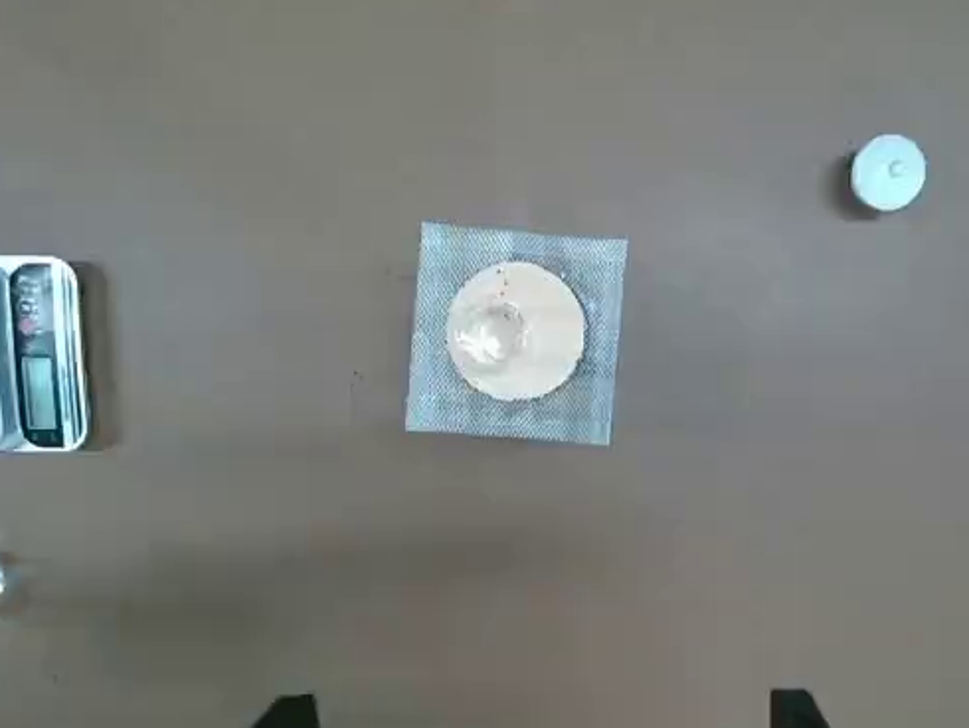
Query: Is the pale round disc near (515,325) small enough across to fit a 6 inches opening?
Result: yes
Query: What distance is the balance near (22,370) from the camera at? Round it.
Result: 58 centimetres
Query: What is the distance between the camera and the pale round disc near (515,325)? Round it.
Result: 46 centimetres
